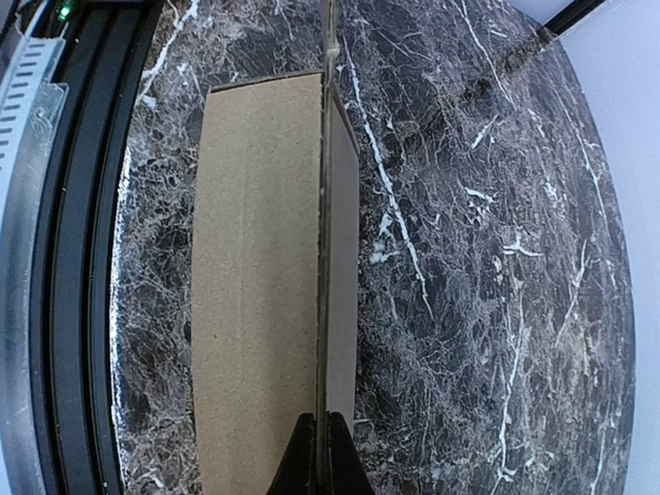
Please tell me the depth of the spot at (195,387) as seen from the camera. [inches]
That's 4.6 inches.
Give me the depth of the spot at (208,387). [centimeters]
Depth: 11.4 centimeters.
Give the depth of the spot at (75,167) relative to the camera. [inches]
Depth: 8.1 inches.
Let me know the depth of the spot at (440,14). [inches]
15.2 inches or so.
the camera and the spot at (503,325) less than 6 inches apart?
no
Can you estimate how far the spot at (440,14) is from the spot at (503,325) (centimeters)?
Somewhere around 39.7 centimeters.
